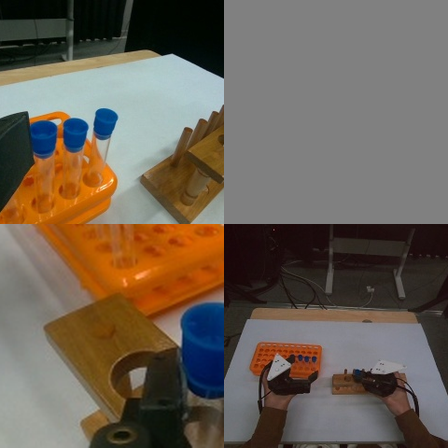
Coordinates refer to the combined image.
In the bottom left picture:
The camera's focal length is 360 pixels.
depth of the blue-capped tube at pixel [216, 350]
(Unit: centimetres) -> 7.2 cm
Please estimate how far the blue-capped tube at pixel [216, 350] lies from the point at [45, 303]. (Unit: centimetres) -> 24.1 cm
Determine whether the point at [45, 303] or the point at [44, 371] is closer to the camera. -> The point at [44, 371]
